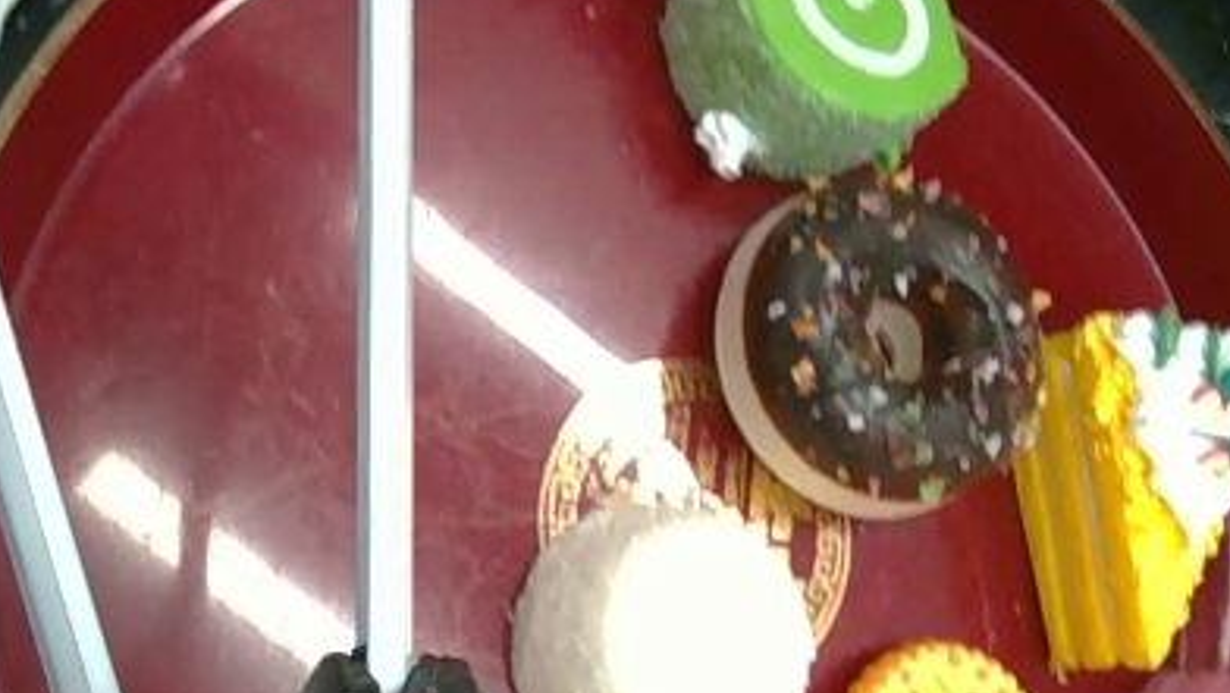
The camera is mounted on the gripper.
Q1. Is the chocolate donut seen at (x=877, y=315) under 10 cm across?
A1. Yes

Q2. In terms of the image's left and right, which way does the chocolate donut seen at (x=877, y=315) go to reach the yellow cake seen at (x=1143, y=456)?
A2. Right

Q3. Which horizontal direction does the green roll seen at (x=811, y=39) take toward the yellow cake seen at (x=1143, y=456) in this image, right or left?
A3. Right

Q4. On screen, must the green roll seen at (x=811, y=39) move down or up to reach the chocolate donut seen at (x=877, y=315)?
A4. Down

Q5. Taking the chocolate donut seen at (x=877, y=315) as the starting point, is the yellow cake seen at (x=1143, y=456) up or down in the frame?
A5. Down

